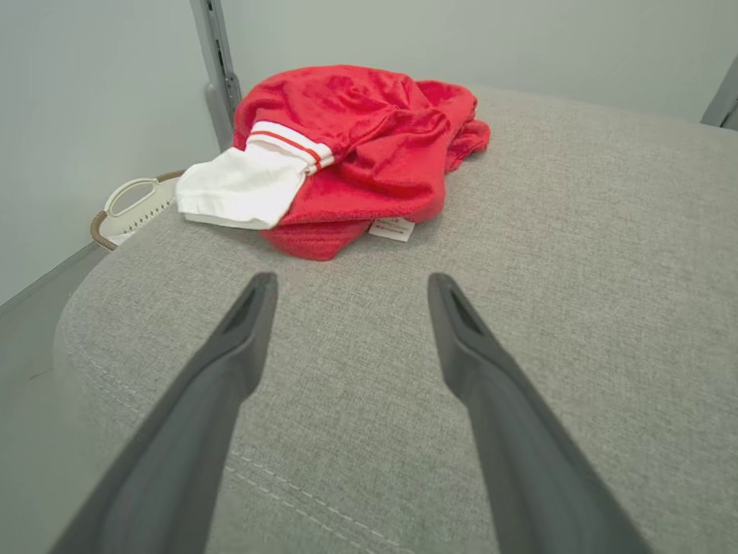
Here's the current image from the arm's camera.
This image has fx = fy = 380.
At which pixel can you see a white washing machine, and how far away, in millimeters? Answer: No white washing machine visible
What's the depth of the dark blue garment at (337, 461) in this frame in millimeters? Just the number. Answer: Not visible
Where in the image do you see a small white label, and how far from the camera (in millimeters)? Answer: (392, 228), 238 millimeters
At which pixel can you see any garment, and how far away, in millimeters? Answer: (357, 131), 230 millimeters
